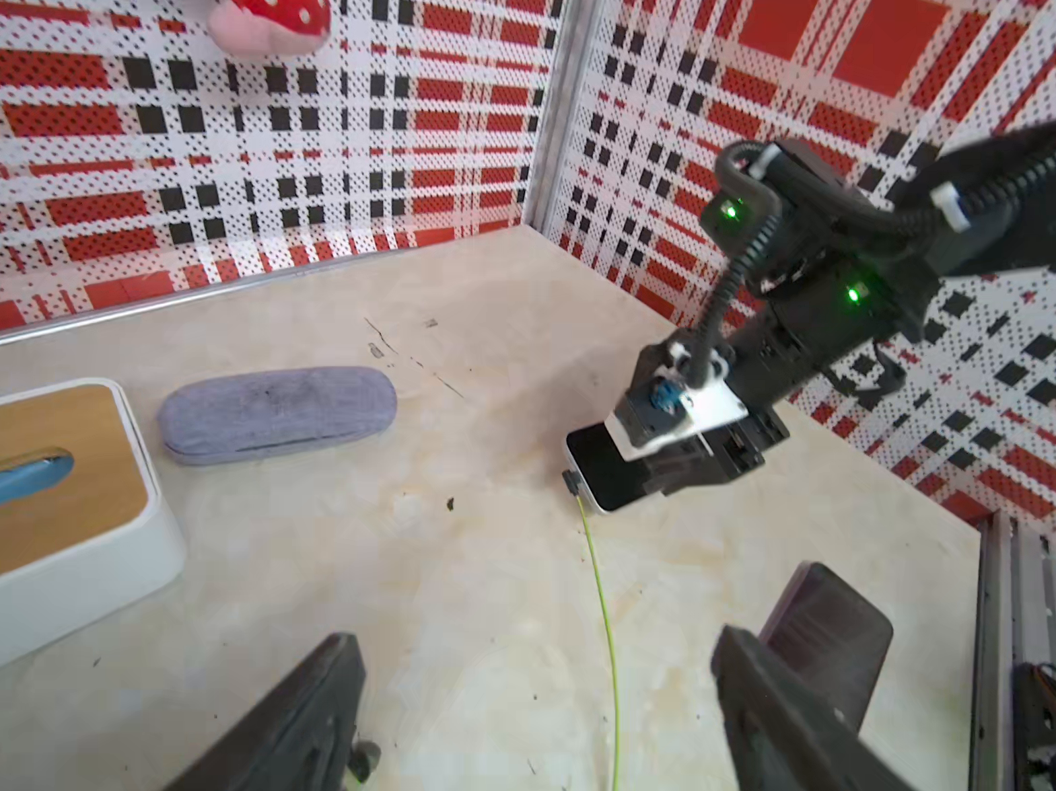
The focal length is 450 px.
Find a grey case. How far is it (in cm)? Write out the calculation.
Pixel: (253, 416)
Opposite edges: (272, 371), (282, 453)
Size in pixels = sqrt((282 - 272)^2 + (453 - 371)^2) = 83 px
True size ≈ 6.1 cm
Depth = focal length * true size / size in pixels = 450 * 6.1 / 83 = 33.1 cm
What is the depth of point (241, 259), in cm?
52.5
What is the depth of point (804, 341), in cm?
28.2
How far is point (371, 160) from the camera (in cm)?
56.5
